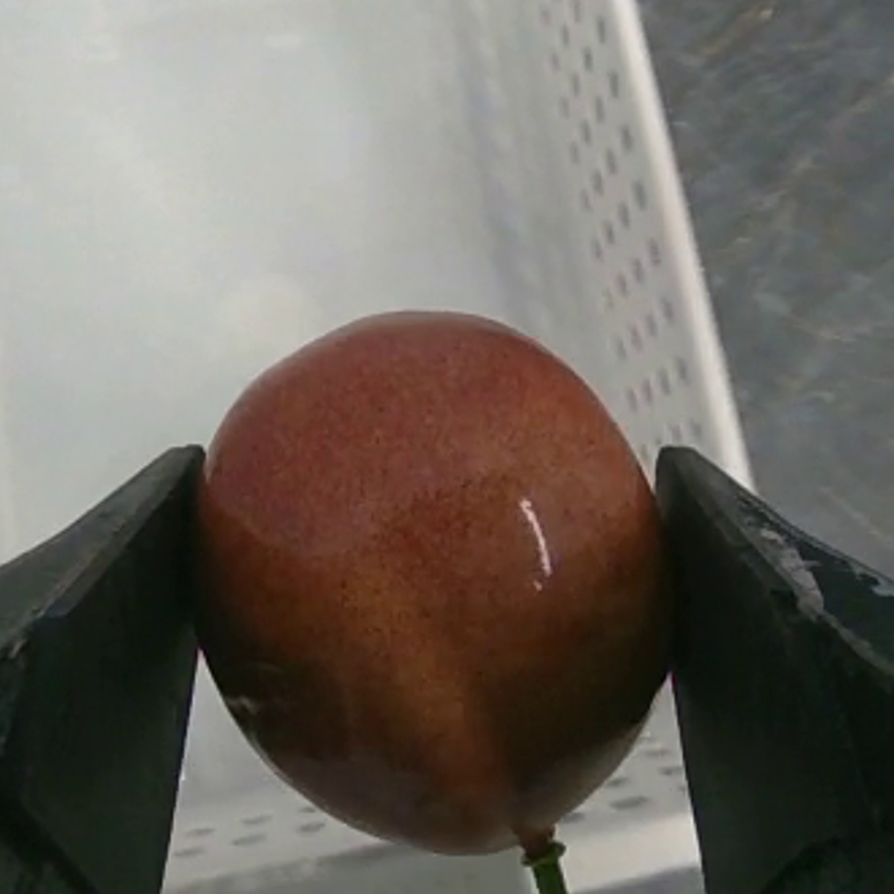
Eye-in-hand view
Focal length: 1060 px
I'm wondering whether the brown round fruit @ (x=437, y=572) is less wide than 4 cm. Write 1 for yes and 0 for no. 0
